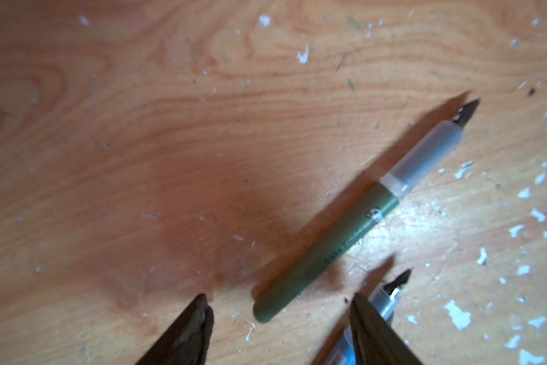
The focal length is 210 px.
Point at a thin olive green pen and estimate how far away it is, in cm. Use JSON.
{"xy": [331, 243], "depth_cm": 9.1}
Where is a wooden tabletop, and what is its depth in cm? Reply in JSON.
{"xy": [134, 131], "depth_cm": 8.5}
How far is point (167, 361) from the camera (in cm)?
6.3
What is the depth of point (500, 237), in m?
0.101
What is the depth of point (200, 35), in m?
0.077
